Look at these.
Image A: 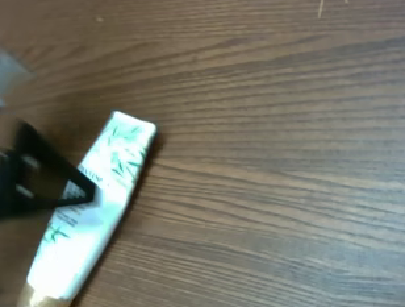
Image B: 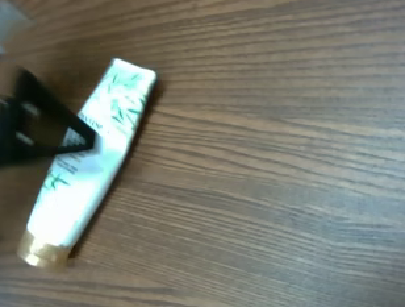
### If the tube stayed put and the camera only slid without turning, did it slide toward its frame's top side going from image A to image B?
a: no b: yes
a: no

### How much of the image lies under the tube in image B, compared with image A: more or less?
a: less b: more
b: more

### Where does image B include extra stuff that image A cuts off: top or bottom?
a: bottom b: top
a: bottom

